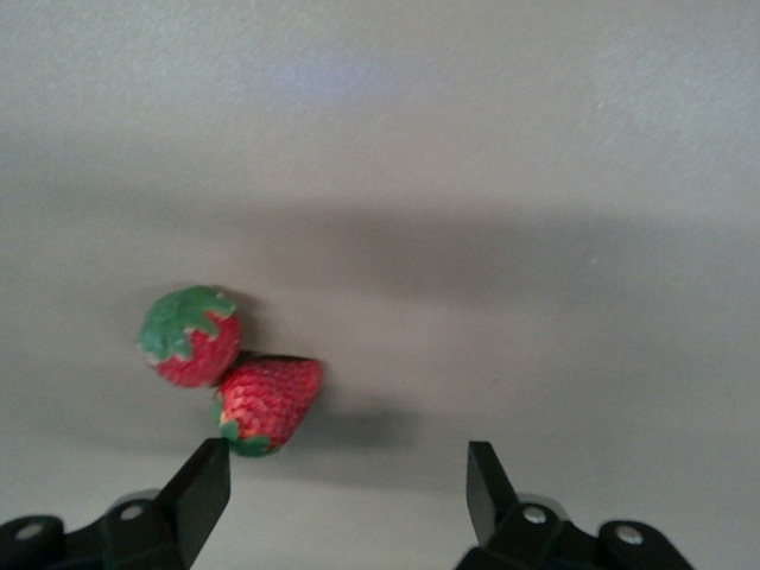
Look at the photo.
Q: What translation of the gripper, in its own frame, lands the fingertips on the strawberry located at 188,343? Roughly is fine.
A: 5 centimeters left / 5 centimeters up / 2 centimeters back
